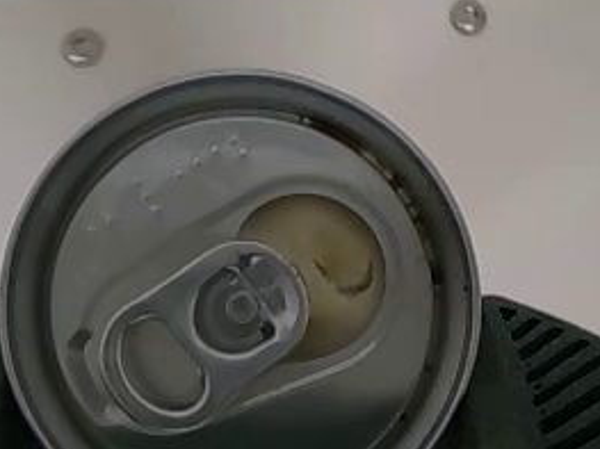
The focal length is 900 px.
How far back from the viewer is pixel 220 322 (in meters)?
0.100

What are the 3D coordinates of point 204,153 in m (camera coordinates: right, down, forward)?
(-0.011, -0.008, 0.106)

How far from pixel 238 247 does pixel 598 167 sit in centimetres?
25.4

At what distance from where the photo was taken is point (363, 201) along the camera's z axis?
10.5 centimetres

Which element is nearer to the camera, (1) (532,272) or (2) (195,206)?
(2) (195,206)

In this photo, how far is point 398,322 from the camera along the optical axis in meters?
0.103

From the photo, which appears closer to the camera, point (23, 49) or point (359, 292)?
point (359, 292)

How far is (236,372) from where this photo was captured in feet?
0.321

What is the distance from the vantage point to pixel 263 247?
0.324 ft

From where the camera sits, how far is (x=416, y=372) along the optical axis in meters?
0.102

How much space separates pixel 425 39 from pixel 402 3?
0.016m

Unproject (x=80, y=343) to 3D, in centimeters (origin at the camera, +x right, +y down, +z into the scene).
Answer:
(-2.5, 1.4, 10.3)

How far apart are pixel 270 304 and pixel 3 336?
0.098ft

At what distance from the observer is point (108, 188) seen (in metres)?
0.106

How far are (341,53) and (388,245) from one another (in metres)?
0.228

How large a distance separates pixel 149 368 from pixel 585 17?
0.279 meters

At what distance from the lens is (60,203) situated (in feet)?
0.347

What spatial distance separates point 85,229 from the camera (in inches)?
4.16

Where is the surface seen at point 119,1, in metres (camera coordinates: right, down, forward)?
(-0.063, -0.078, 0.320)

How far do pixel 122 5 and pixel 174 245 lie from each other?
0.235 m

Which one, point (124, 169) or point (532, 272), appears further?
point (532, 272)
